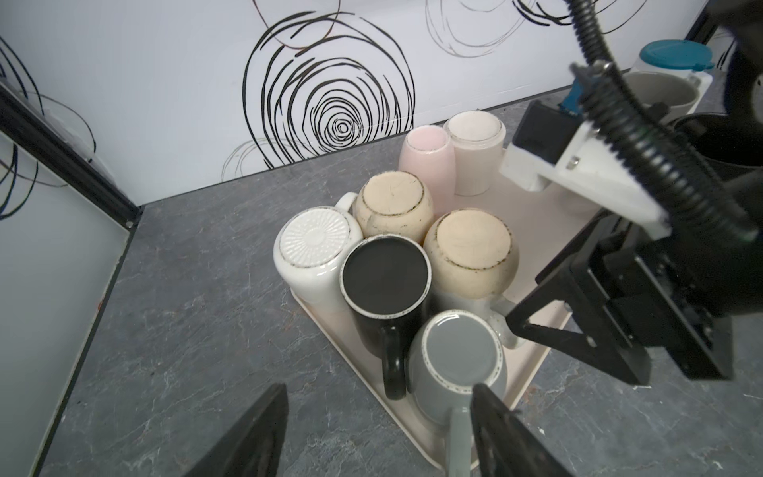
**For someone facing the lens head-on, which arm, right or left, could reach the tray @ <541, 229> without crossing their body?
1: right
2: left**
2

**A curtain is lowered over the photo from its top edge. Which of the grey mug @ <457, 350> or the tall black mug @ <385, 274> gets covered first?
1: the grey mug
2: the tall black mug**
2

